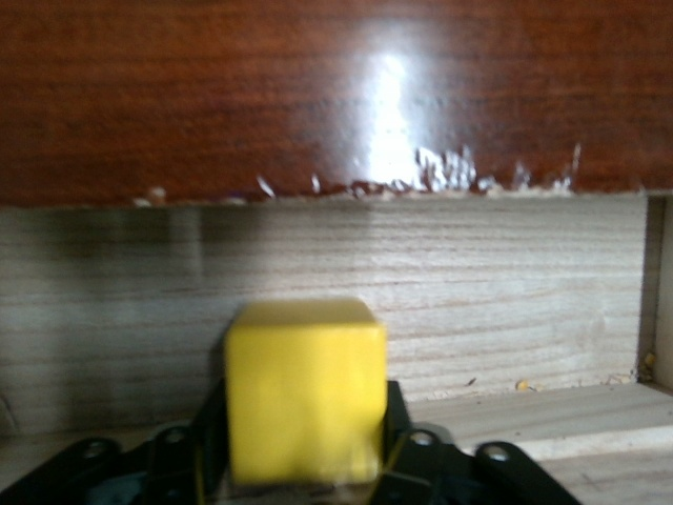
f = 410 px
depth reading for the spot at pixel (519, 418):
16.9 cm
the cube located at (305, 405) camera depth:
12.3 cm
Distance (the cube located at (305, 405), the glossy mahogany box located at (337, 95)):
8.8 cm
depth reading for the glossy mahogany box located at (337, 95):
8.3 cm
